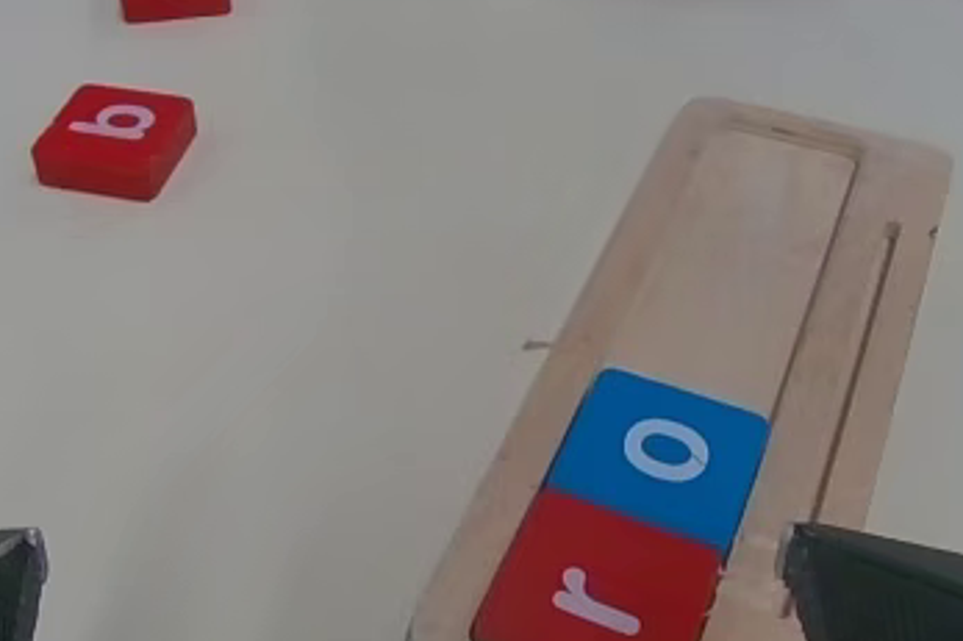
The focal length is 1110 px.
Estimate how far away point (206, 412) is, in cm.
19.8
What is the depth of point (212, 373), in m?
0.20
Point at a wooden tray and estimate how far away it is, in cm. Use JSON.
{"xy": [756, 281], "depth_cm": 21.1}
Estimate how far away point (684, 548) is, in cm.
16.0
